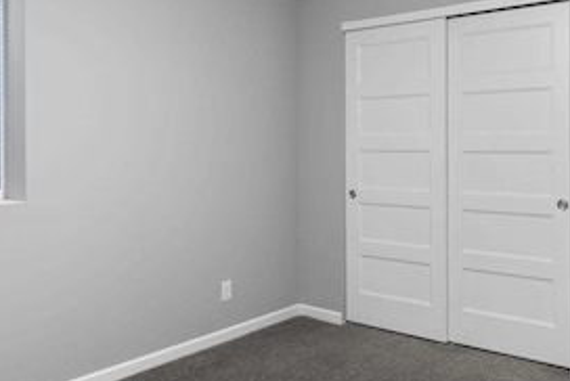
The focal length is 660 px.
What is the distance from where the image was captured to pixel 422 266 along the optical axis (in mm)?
4418

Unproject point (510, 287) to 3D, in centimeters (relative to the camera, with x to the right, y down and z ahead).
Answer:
(136, 58, 405)

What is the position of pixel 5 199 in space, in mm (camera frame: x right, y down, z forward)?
(-1393, 39, 3286)

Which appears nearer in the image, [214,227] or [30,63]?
[30,63]

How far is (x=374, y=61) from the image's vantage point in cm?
451

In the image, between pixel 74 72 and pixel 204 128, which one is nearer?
pixel 74 72

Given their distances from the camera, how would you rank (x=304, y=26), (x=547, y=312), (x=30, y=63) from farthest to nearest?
(x=304, y=26)
(x=547, y=312)
(x=30, y=63)

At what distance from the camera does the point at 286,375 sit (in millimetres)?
3758

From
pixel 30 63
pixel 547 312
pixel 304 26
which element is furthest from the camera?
pixel 304 26

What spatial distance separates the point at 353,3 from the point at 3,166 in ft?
8.46

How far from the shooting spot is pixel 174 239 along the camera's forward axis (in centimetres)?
403

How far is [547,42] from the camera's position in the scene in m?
3.77

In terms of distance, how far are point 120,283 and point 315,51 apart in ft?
7.23

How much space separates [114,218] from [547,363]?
2.62 meters

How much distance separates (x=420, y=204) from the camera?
439 centimetres

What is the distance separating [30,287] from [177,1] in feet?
6.08

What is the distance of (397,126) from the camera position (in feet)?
14.6

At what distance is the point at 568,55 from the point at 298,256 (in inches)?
93.0

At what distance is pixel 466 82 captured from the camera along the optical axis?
411cm

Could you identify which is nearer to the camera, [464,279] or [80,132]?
[80,132]

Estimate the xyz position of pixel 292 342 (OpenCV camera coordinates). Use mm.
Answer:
(46, 970, 4366)

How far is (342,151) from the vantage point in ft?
15.5

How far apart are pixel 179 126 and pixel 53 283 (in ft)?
3.91
